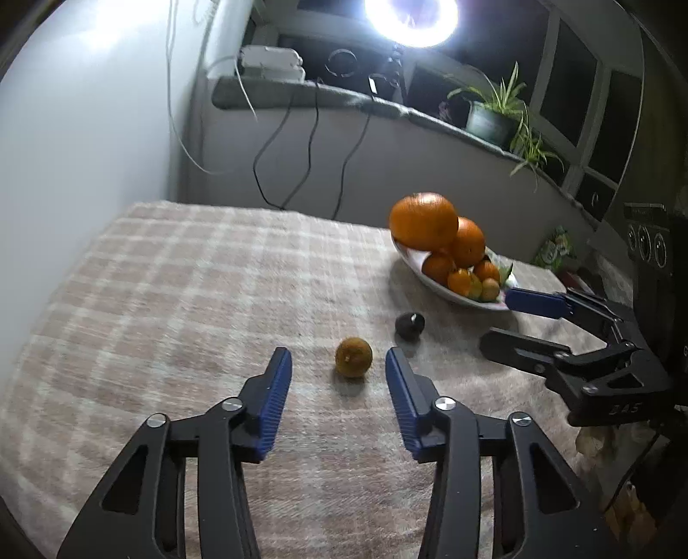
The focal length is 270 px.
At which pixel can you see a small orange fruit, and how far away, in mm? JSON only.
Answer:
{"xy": [353, 362], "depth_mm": 166}

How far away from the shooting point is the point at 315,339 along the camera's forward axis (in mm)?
197

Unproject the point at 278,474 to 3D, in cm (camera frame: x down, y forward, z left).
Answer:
(10.0, 11.2, 3.3)

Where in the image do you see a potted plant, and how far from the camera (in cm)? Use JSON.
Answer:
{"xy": [494, 115], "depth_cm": 54.4}

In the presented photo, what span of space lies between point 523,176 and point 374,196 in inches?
19.33

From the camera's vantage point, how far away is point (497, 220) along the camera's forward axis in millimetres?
717

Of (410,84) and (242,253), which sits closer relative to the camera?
(242,253)

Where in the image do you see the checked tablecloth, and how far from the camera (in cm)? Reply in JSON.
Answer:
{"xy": [180, 301], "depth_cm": 18.7}

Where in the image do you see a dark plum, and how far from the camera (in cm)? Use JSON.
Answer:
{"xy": [410, 325], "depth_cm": 20.9}

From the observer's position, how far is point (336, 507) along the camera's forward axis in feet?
0.338

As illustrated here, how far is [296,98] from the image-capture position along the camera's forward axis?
1.467 ft

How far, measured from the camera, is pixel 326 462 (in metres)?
0.124

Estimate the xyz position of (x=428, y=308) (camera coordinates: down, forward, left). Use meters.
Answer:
(0.022, 0.257, -0.090)

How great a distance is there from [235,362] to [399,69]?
2.501 feet

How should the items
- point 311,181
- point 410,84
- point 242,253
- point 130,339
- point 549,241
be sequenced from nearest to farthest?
point 130,339, point 242,253, point 311,181, point 549,241, point 410,84

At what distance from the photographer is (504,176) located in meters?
0.615

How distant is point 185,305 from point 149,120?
0.355 meters

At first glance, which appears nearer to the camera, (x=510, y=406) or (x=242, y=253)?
(x=510, y=406)

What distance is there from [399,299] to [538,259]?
92.7cm

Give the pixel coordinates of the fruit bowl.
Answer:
[434, 282]

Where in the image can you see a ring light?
[410, 16]

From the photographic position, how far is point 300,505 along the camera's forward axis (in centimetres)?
10.1

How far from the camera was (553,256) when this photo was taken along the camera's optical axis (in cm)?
75.1
